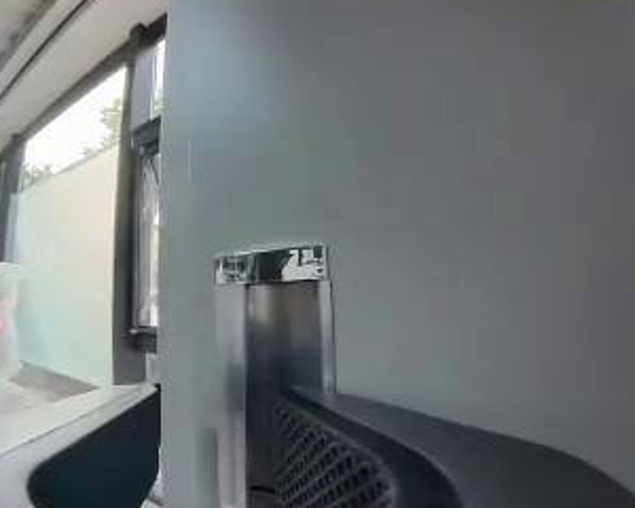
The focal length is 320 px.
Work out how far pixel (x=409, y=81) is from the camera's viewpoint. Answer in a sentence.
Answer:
Its depth is about 10.2 cm.
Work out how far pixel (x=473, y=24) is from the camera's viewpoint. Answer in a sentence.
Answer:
Its depth is about 9.5 cm.
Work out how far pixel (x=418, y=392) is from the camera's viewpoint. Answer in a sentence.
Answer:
Its depth is about 9.3 cm.
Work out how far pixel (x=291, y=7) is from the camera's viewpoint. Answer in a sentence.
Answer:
Its depth is about 12.1 cm.
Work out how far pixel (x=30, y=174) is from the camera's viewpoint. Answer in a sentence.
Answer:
Its depth is about 169.4 cm.
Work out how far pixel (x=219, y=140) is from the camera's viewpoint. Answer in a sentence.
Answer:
Its depth is about 12.9 cm.
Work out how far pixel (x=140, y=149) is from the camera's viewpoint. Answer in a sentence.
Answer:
That's 114.8 cm.
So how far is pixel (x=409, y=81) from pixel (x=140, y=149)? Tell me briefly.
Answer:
134.6 cm or so.
